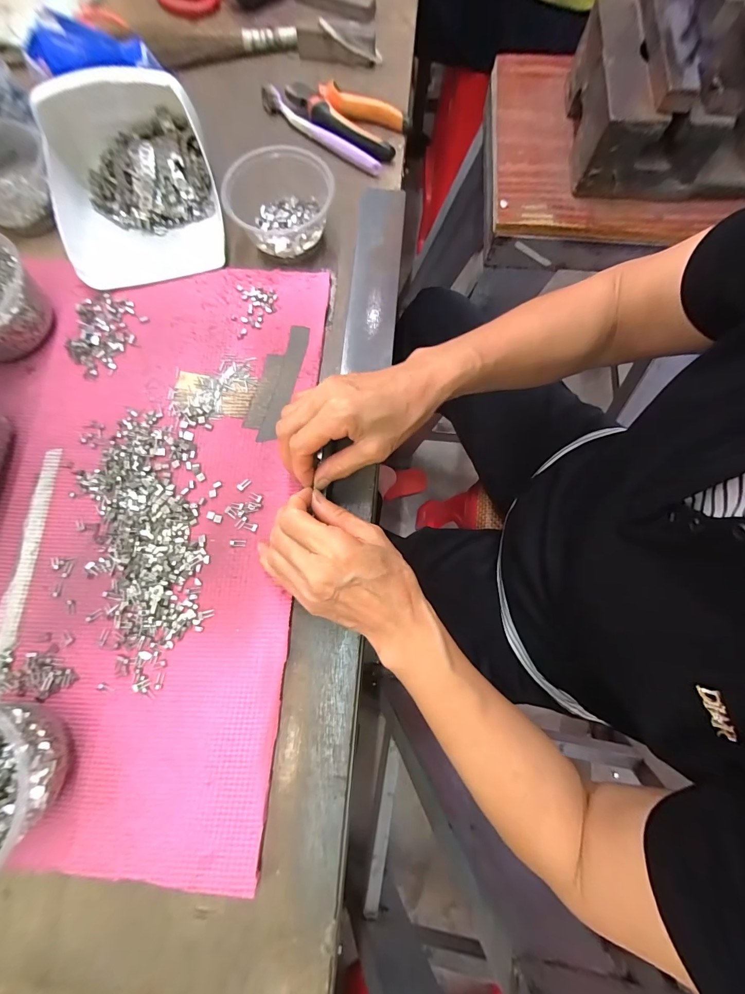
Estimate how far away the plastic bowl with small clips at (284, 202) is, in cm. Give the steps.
Opposite edges: (220, 193), (334, 193)
Real size ≈ 11.6 cm
Apparent size = 334 - 220 = 114 px
Focal length ≈ 370 px
Distance = focal length * real size / apparent size = 370 * 11.6 / 114 = 37.6 cm
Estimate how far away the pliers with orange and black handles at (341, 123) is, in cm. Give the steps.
Opposite edges: (284, 88), (394, 156)
Real size ≈ 14.9 cm
Apparent size = sqrt((394 - 284)^2 + (156 - 88)^2) = 129 px
Distance = focal length * real size / apparent size = 370 * 14.9 / 129 = 42.7 cm
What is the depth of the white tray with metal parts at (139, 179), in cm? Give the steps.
Opposite edges: (107, 66), (152, 283)
Real size ≈ 21.9 cm
Apparent size = sqrt((152 - 107)^2 + (283 - 66)^2) = 222 px
Distance = focal length * real size / apparent size = 370 * 21.9 / 222 = 36.5 cm
